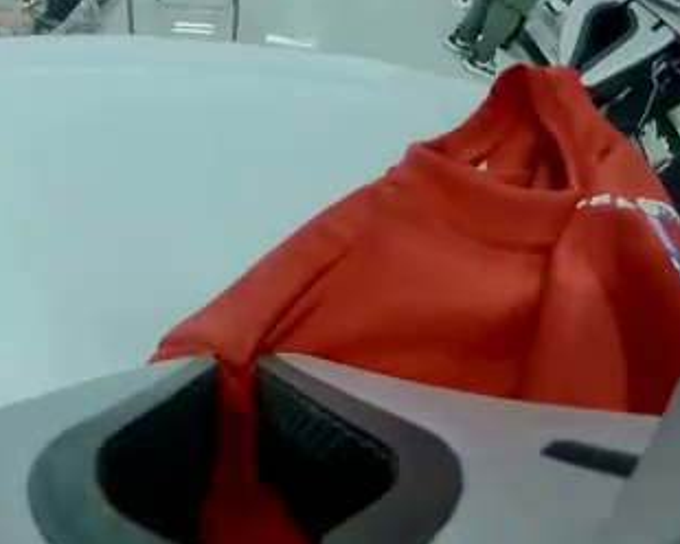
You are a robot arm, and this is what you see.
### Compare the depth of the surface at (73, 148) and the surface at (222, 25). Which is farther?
surface at (222, 25)

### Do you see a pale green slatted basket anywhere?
No.

